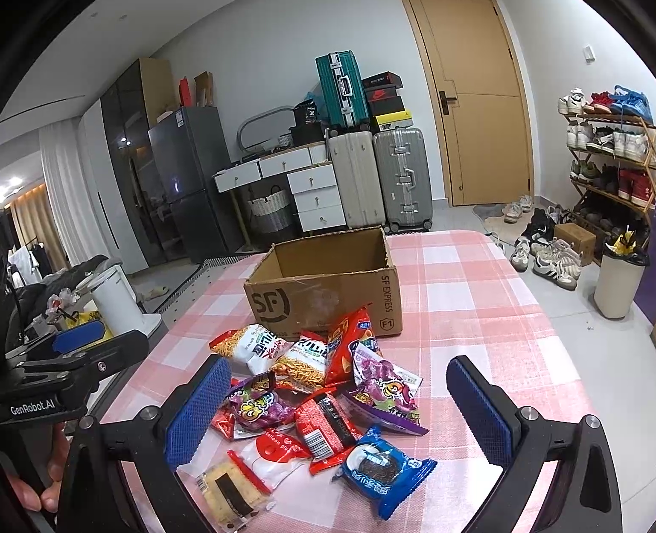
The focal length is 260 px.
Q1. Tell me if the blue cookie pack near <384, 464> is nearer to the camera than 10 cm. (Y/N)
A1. N

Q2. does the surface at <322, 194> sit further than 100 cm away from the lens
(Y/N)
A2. Y

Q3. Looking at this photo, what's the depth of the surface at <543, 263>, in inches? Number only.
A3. 41.8

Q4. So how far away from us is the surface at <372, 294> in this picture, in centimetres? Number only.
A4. 31.5

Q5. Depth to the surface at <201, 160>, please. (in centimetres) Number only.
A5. 201.8

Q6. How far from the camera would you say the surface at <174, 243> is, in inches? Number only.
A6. 97.6

